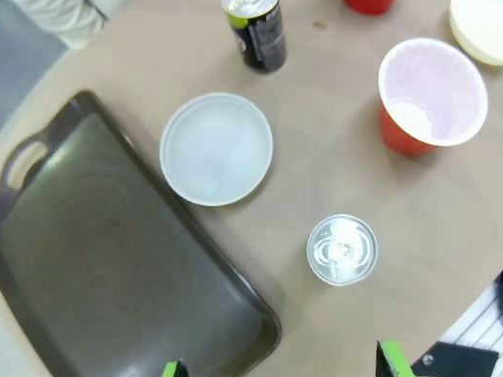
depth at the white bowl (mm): 351
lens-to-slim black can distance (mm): 286
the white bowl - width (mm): 116
